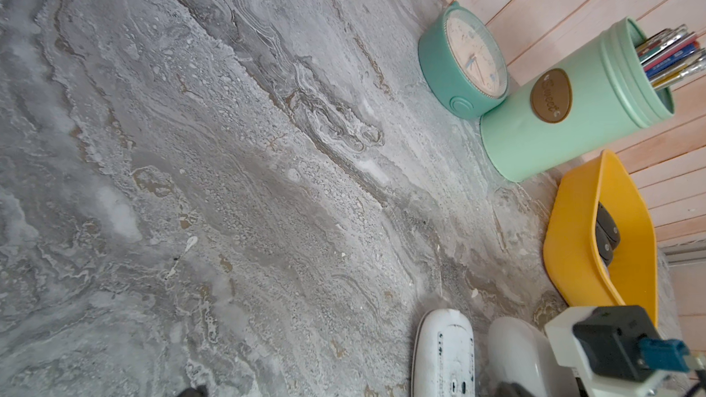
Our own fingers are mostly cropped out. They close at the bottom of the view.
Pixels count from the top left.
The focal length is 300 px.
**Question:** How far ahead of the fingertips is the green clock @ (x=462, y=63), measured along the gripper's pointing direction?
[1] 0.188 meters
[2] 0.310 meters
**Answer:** [2]

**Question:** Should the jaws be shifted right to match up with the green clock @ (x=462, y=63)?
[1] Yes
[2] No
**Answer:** [1]

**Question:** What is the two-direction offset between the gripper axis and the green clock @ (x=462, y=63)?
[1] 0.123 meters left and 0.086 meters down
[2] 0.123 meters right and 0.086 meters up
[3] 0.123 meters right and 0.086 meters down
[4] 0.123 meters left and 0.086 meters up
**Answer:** [2]

